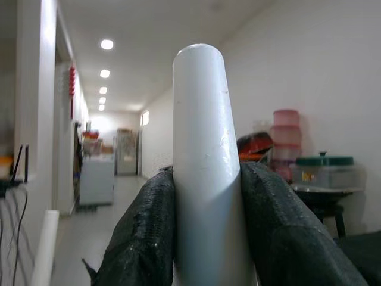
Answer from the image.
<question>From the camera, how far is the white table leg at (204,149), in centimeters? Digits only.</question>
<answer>8.8</answer>
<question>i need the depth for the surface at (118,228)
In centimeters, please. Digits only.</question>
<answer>6.6</answer>
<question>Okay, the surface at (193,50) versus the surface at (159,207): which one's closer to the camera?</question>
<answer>surface at (159,207)</answer>
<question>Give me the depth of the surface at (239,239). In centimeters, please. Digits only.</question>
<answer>7.8</answer>
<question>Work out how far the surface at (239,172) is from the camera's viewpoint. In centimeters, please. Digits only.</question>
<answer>8.6</answer>
